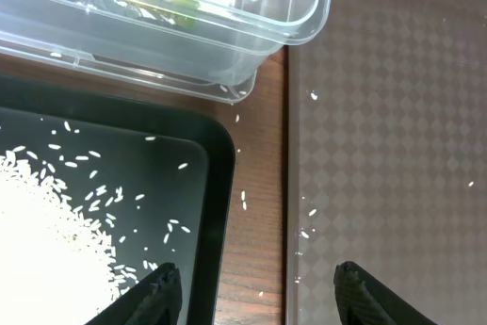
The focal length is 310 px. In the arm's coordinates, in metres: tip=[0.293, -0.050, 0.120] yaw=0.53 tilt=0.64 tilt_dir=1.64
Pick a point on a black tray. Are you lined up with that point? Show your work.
Black tray: at (30, 106)
Where the gripper would land if it went straight down: (196, 236)
Gap right in the image ≈ -0.105 m
Gap up in the image ≈ 0.081 m
Image right, in the arm's axes = (cos(yaw), sin(yaw)) = (cos(0.53), sin(0.53)) = (0.863, 0.506)
Image up, in the arm's axes = (-sin(yaw), cos(yaw)) = (-0.506, 0.863)
Move = gap right * image right + gap up * image up = -0.105 * (0.863, 0.506) + 0.081 * (-0.506, 0.863) = (-0.132, 0.017) m
New position = tip + move = (0.293, -0.050) + (-0.132, 0.017) = (0.161, -0.033) m
Length of the move = sqrt((-0.132)^2 + 0.017^2) = 0.133 m
Lined up (within 0.02 m)? 0.133 >= 0.02, so no
